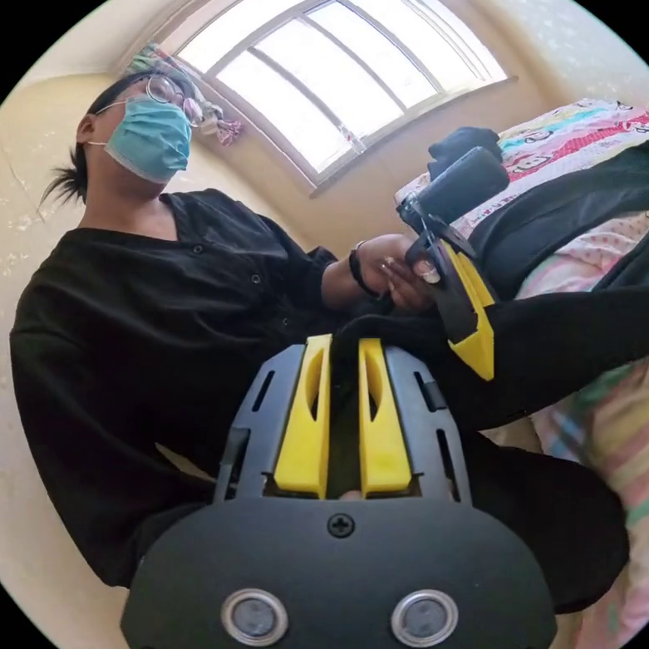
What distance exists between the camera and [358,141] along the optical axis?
1.32 meters

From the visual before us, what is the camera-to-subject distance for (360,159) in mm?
1374

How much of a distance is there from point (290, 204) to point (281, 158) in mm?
340

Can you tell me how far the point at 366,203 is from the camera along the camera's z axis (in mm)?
1532

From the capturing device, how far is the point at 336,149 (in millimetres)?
1419

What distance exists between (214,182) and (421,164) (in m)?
1.32

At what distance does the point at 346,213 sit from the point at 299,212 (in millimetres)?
337

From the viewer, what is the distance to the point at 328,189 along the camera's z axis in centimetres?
149.7

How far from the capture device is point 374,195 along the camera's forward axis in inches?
58.88

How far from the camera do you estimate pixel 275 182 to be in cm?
147.6

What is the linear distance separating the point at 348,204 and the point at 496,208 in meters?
1.30

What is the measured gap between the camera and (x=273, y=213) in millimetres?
1596

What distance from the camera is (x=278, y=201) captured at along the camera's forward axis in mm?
1554

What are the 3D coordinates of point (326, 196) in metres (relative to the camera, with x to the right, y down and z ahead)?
(0.006, -0.898, 1.525)

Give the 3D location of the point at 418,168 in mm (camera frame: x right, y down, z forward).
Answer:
(617, -1088, 1342)

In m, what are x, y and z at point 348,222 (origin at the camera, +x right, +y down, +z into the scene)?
(0.165, -0.741, 1.615)
